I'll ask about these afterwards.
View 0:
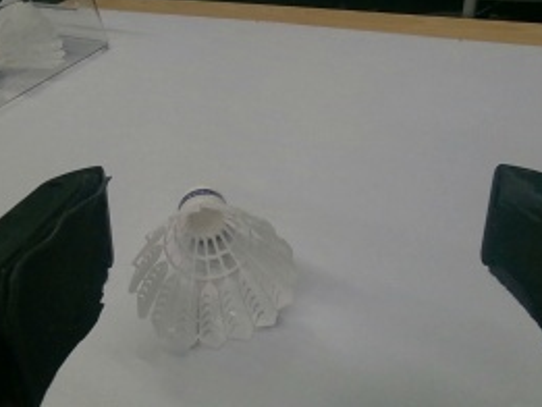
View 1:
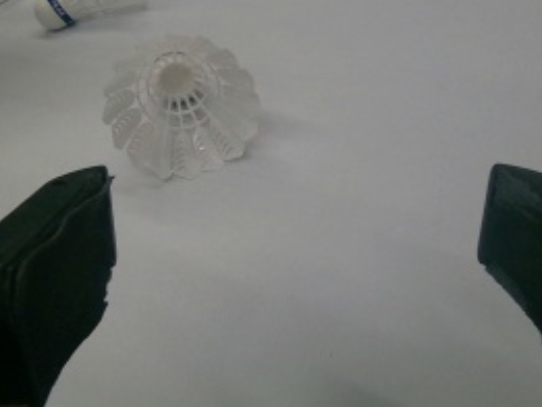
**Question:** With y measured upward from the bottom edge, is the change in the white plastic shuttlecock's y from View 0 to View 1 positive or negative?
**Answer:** positive

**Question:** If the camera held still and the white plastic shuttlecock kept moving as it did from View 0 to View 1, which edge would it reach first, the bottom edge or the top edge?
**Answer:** the top edge

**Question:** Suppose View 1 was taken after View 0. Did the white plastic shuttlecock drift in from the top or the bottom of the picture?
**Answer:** the bottom

